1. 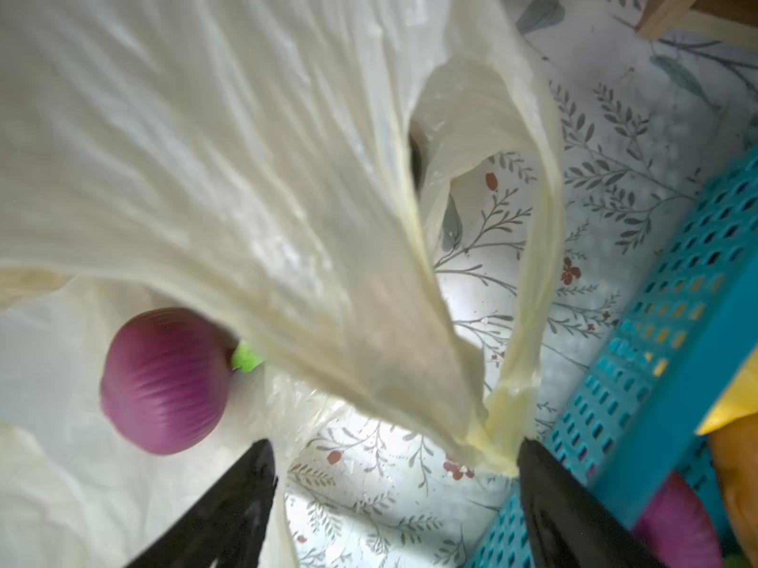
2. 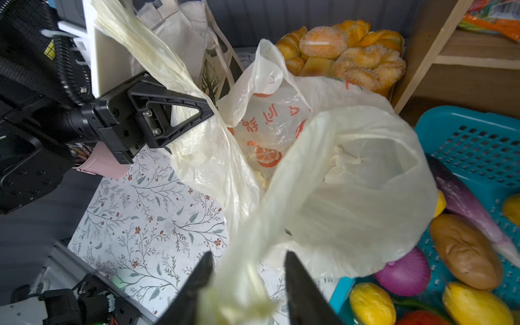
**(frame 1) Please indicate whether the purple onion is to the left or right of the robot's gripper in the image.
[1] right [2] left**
[2] left

